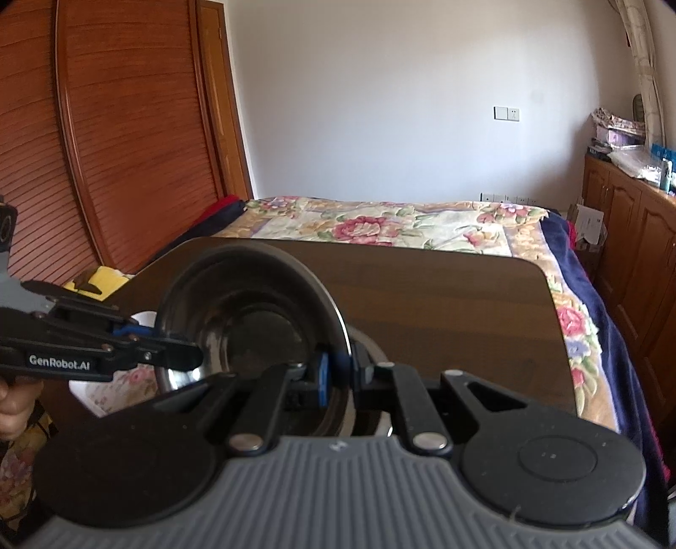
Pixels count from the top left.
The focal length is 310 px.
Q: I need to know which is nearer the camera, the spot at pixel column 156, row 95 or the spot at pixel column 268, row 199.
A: spot at pixel column 156, row 95
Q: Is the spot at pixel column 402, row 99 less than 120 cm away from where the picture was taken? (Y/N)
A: N
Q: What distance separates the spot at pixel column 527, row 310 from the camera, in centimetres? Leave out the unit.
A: 31
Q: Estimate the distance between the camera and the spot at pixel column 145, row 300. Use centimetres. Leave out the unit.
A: 43
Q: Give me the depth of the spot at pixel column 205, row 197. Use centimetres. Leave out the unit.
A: 132
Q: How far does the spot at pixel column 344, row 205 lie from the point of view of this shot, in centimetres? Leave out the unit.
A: 147
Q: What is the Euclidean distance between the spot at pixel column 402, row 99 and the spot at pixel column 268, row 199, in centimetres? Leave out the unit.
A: 110
